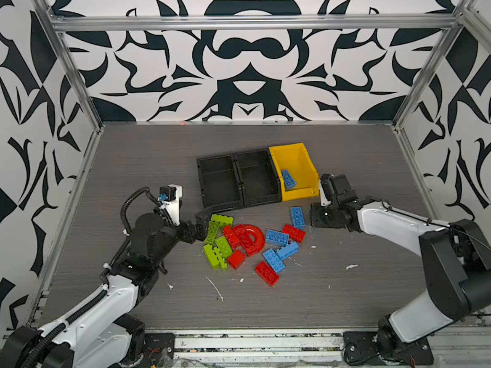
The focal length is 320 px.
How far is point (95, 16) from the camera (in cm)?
95.5
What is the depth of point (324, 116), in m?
1.281
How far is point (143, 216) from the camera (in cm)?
66.3
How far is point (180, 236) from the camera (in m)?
0.747
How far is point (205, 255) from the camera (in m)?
0.896
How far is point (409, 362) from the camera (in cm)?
73.5
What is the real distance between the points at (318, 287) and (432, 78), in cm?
80.4
